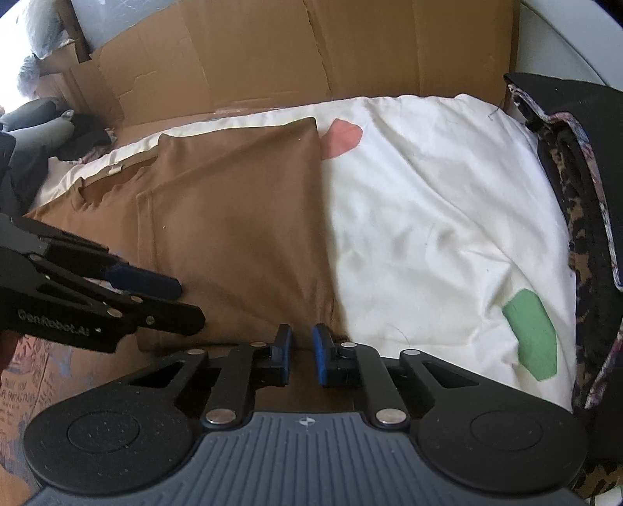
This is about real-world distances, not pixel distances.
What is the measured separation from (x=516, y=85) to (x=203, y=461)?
0.313 metres

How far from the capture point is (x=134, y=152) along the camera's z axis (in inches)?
13.86

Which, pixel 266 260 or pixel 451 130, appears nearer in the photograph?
pixel 266 260

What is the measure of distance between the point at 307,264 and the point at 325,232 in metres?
0.033

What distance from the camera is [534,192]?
0.175 meters

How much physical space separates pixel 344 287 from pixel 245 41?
0.365 meters

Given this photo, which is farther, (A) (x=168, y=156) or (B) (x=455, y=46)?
(A) (x=168, y=156)

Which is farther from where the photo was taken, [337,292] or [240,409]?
[337,292]

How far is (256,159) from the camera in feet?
0.850

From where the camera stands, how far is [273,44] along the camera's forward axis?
0.983 feet

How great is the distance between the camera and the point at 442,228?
18.1cm

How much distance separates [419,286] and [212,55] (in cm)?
43.3

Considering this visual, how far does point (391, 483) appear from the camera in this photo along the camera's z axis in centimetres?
3.8

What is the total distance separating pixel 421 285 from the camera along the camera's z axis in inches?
6.41

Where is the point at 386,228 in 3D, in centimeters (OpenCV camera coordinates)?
(5.3, -2.4, 19.3)

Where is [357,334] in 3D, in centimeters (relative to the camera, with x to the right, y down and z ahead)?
(2.6, 3.9, 15.3)

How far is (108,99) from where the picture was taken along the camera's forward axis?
0.479m

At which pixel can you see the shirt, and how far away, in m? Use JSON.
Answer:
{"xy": [241, 218], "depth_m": 0.218}
